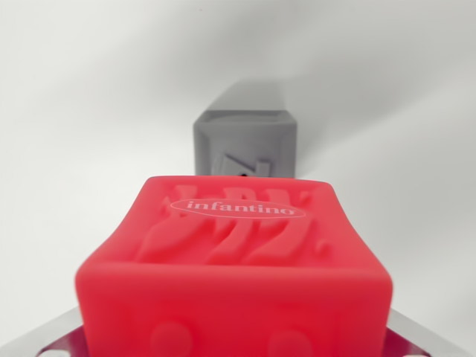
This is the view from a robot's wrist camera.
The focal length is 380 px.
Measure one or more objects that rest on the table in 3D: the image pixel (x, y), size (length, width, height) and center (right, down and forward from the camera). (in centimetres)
- gray rubber block: [254, 143]; [5.3, 3.0, 5.2]; [0.5, -2.3, 22.4] cm

